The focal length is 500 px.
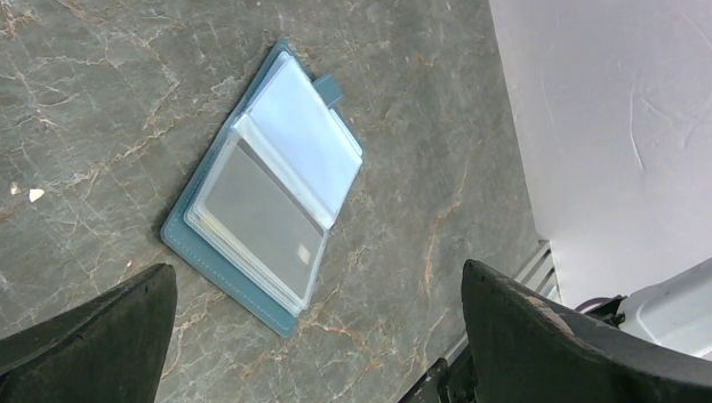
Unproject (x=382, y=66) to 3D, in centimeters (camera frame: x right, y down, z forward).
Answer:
(2.2, -11.5, 42.7)

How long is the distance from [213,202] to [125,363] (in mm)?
145

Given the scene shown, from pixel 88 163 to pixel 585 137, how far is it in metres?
0.649

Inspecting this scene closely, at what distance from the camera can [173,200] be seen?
0.791 feet

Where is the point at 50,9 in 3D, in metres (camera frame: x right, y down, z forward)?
(-0.131, -0.083, 0.204)

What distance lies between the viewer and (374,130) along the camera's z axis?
40.2cm

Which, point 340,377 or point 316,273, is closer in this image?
point 316,273

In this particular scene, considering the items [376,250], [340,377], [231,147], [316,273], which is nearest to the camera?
[231,147]

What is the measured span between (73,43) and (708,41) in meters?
0.670

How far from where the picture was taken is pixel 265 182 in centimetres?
27.9

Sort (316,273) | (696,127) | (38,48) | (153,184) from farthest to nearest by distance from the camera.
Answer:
(696,127), (316,273), (153,184), (38,48)

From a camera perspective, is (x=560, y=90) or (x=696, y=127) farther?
(x=560, y=90)

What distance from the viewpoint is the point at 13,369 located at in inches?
2.73

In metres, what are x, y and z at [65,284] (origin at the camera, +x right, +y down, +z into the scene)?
(-0.119, 0.034, 0.194)

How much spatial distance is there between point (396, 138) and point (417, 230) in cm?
8.2

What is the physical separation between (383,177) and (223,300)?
0.613ft

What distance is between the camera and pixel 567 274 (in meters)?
0.753

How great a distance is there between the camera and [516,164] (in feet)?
2.258

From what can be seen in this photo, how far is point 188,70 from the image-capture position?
0.259m

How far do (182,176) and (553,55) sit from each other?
0.606 metres

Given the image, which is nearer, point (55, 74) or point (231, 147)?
point (55, 74)

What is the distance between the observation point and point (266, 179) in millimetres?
280

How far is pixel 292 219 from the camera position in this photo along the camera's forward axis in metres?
0.292
